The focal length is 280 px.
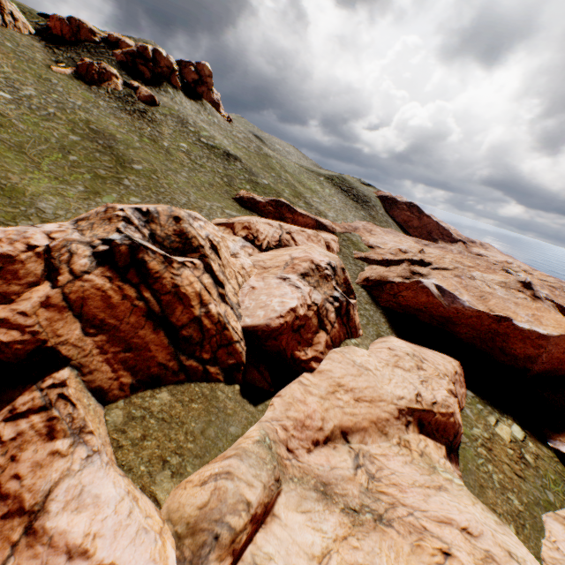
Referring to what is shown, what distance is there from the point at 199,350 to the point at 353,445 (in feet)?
38.5

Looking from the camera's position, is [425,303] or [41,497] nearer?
[41,497]

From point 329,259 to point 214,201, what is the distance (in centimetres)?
1865

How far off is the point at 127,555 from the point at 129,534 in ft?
2.07

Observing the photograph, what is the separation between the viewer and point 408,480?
1623cm

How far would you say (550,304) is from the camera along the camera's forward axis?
164 feet

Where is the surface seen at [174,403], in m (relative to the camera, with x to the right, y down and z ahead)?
(-6.18, 6.94, 16.16)

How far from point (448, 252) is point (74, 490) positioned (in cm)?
6910

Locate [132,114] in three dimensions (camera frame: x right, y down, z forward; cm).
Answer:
(-2332, -2621, 4403)

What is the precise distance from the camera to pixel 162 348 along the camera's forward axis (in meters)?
16.7

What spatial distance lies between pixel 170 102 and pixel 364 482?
6231 cm

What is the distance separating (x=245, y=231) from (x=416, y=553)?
1105 inches

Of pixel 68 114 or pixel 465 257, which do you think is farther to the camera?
pixel 465 257

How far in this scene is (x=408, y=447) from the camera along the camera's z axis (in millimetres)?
19219

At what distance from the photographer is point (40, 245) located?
15.2 meters

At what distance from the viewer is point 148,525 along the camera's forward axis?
11.0 metres

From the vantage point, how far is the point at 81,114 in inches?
1441

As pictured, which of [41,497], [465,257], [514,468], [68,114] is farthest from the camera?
[465,257]

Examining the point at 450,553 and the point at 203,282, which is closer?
the point at 450,553

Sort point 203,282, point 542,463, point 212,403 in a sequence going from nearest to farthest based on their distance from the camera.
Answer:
1. point 212,403
2. point 203,282
3. point 542,463

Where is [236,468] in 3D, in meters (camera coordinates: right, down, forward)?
(-2.23, 8.96, 13.62)

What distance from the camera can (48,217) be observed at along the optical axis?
21969mm

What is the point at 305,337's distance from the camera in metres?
22.6
